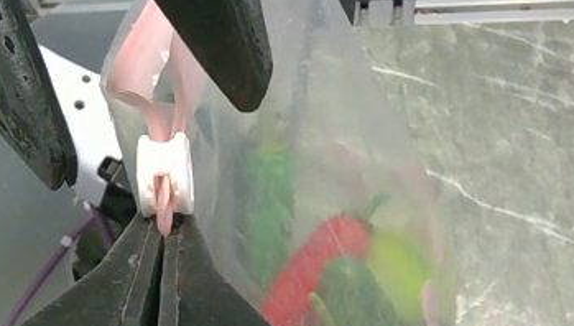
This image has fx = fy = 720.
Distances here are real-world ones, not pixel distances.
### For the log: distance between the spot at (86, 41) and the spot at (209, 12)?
56.9 cm

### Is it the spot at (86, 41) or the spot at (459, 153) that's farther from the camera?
The spot at (86, 41)

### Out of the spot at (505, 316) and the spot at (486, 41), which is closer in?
The spot at (505, 316)

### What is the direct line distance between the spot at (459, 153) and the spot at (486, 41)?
11.1 cm

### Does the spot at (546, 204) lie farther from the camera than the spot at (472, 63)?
No

